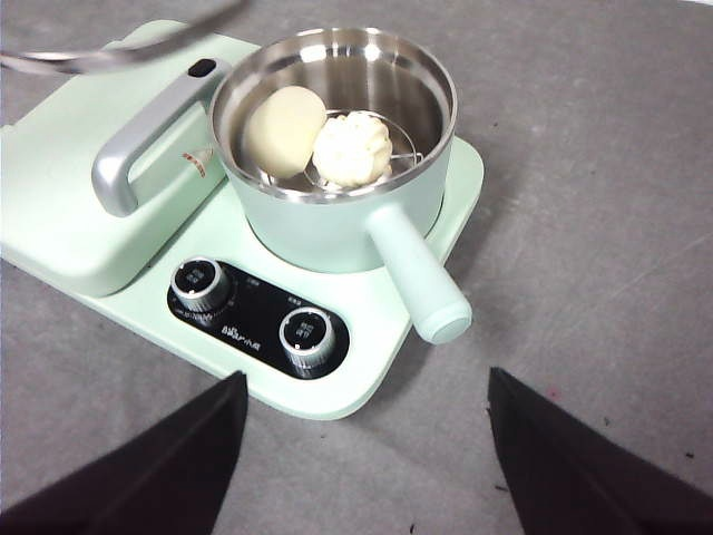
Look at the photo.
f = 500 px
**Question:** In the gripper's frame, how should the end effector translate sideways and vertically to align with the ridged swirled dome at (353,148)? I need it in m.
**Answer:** You'd move 0.008m left and 0.024m up.

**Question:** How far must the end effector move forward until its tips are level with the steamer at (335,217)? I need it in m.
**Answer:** 0.181m or so.

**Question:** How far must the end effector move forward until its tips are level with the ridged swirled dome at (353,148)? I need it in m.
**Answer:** 0.233m or so.

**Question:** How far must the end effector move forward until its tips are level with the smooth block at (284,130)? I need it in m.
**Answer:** 0.242m or so.

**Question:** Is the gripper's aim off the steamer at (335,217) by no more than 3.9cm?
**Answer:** yes

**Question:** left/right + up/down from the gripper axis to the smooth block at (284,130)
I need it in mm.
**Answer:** Shift 54mm left and 35mm up.

